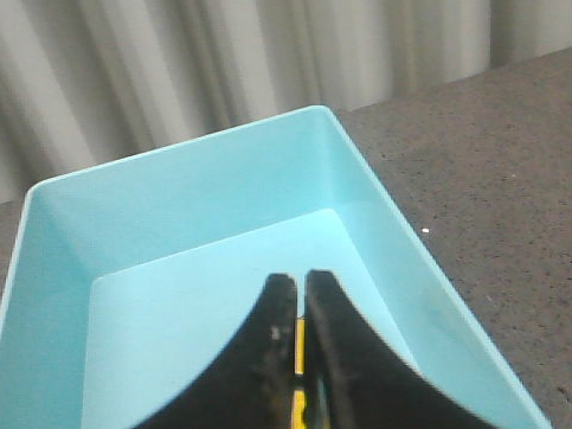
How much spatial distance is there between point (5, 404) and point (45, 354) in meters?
0.062

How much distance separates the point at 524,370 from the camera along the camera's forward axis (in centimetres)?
37.2

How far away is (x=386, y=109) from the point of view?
2.159 feet

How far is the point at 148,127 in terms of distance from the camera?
25.16 inches

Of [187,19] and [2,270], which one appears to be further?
[187,19]

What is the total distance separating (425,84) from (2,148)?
1.536 feet

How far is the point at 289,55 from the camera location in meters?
0.626

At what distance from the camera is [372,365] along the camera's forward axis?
7.8 cm

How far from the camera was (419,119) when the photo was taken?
0.629 m

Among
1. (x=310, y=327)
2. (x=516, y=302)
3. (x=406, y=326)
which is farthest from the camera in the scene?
(x=516, y=302)

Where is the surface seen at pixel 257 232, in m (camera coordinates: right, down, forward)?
(-0.025, 0.016, 0.510)

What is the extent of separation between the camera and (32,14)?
526 mm

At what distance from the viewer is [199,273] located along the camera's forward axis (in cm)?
48.4

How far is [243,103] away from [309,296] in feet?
1.830

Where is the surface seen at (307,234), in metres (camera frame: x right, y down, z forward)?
(0.018, 0.017, 0.497)

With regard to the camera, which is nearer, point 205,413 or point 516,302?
point 205,413

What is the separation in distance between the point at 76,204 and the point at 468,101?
16.75 inches

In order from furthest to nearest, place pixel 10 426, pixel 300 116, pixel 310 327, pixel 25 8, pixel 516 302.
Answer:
pixel 25 8
pixel 300 116
pixel 516 302
pixel 10 426
pixel 310 327

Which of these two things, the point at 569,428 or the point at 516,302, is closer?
the point at 569,428

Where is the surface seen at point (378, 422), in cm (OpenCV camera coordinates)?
(1.0, 2.2, 6.3)

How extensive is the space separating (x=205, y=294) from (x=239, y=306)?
33 millimetres

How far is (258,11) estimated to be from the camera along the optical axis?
57.3 centimetres

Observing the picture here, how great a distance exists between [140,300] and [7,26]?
284mm
